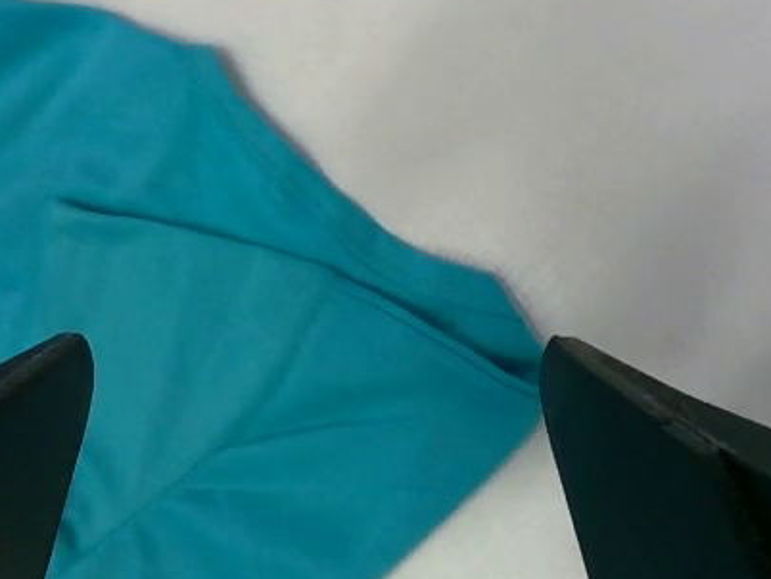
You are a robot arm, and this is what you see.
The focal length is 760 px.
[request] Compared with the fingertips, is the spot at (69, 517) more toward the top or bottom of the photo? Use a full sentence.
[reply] The spot at (69, 517) is nearer the bottom of the photo than the fingertips.
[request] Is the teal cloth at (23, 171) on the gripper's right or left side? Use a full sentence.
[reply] With the gripper as reference, the teal cloth sits to the left.
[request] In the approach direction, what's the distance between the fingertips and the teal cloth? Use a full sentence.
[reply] Counting only the direction the gripper points, the teal cloth is ahead of the jaw tips by 17.3 centimeters.
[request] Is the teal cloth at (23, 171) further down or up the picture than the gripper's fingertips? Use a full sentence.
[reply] The teal cloth at (23, 171) is further up in the picture.
